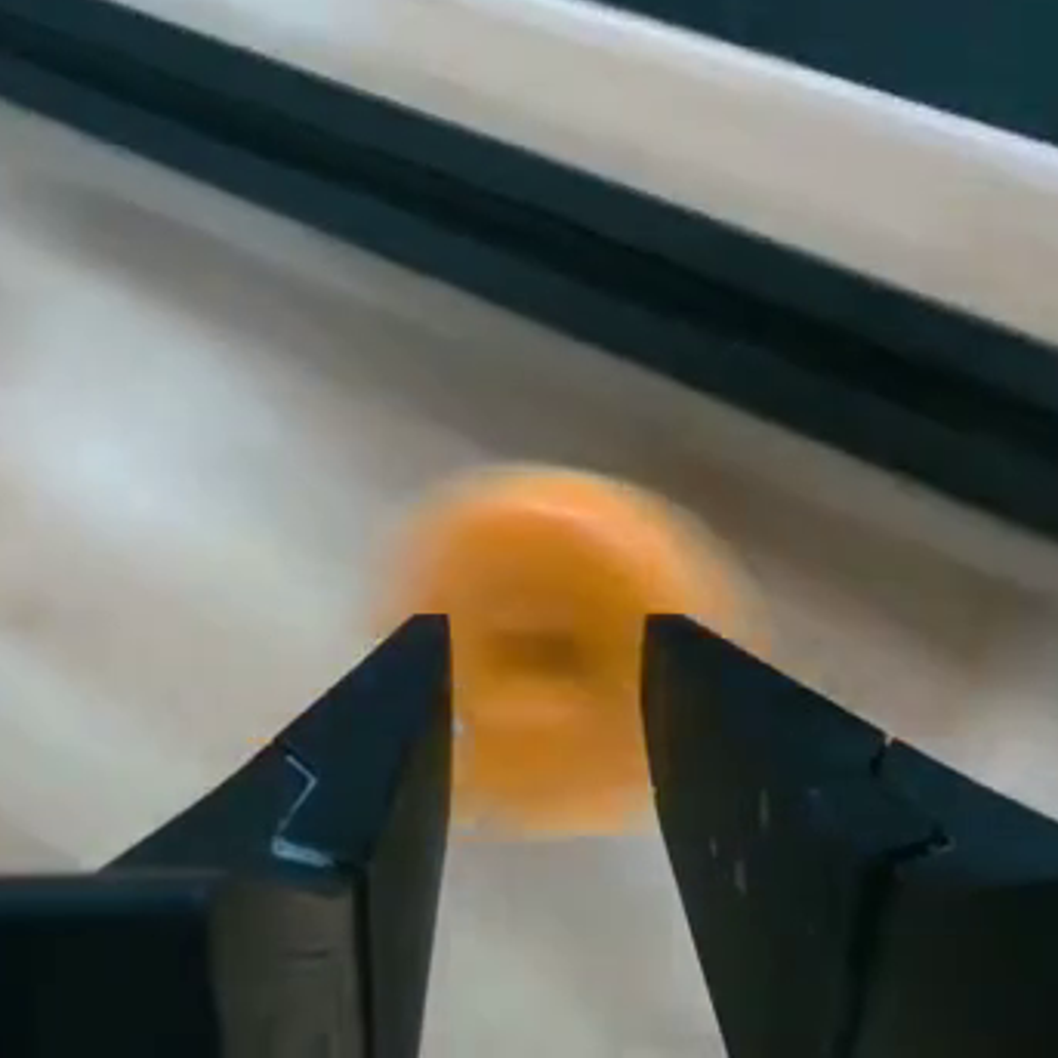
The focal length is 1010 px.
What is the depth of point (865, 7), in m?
0.138
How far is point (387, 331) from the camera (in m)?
0.167
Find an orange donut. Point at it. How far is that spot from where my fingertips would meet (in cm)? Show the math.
Where the fingertips would meet: at (569, 676), depth ≈ 10.9 cm
Orange donut: at (547, 683), depth ≈ 14.1 cm
Forward = object depth - fingertip depth = 14.1 - 10.9 = 3.2 cm
Right of the fingertips ≈ 0.0 cm
Down from the fingertips ≈ 0.6 cm
Straight-line distance = √(forward² + right² + down²) = √(3.2² + 0.0² + 0.6²) = 3.3 cm
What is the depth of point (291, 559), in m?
0.177
